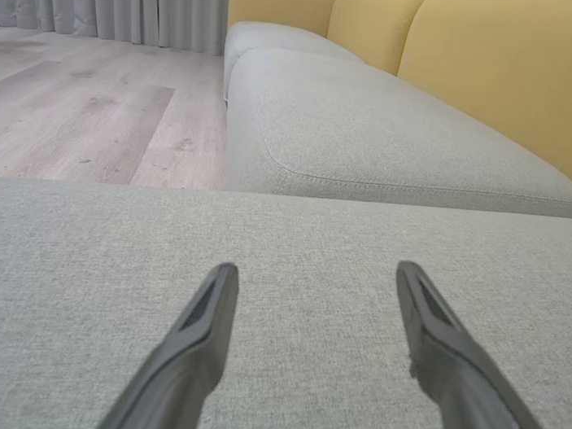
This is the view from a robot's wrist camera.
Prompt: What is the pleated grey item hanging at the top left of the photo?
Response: It appears to be a curtain.

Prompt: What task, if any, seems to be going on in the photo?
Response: No clear task is visible, as the open gripper is simply positioned over an empty grey fabric surface.

Prompt: Give me the range from the camera to the point at (129,304). Reply in plain English.
Response: The point at (129,304) sits about 193 mm away.

Prompt: Work out whether the point at (155,89) or the point at (45,212) is the more distant one. Reply in plain English.
Response: The point at (155,89) is the farther one.

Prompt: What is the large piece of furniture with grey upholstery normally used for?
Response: It is a sofa, which is normally used for sitting or lounging.

Prompt: Work out how far the point at (321,236) is from the camera's viewpoint. Reply in plain English.
Response: Roughly 277 mm from the viewpoint.

Prompt: Which of the floor at (0,115) and the point at (312,69) is the camera farther from? Reply in plain English.
Response: Looks like the floor at (0,115).

